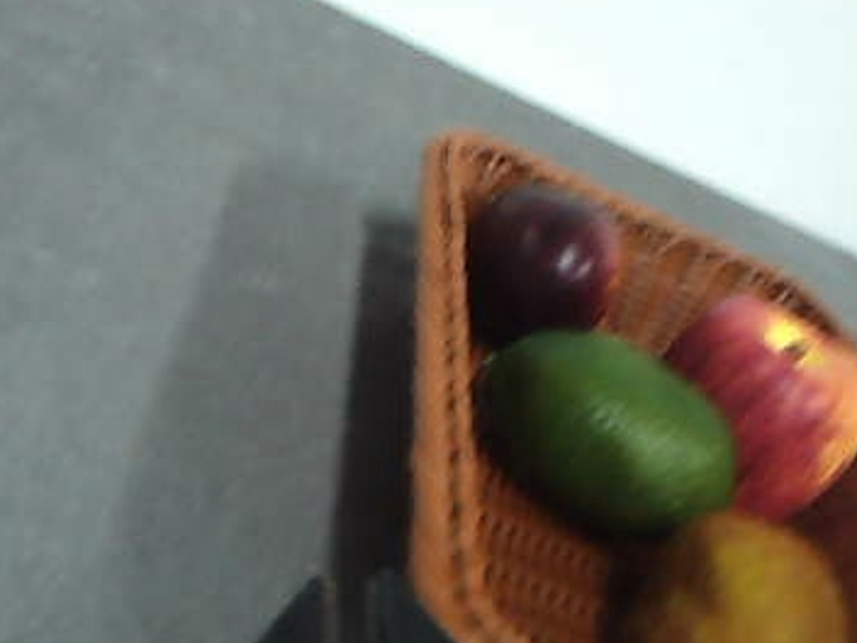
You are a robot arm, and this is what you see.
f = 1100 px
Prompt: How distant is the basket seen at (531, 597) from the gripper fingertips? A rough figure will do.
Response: 21cm

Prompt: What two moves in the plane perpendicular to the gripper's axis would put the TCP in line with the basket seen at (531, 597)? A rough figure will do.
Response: right: 5cm, down: 11cm

